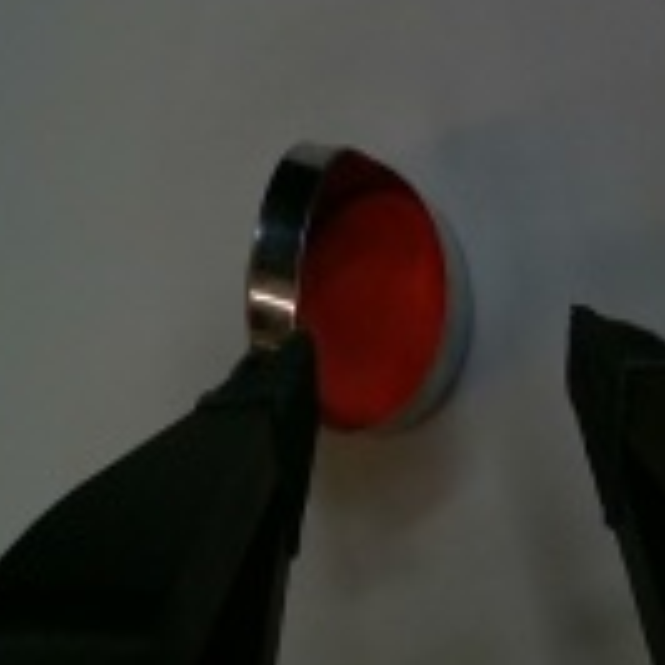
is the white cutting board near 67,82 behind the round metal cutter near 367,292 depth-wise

Yes.

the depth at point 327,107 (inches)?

8.5 inches.

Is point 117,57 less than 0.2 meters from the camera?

No.

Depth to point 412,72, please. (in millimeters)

209 millimeters.

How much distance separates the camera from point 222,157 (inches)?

8.9 inches.

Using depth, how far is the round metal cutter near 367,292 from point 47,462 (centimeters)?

11.8 centimeters.

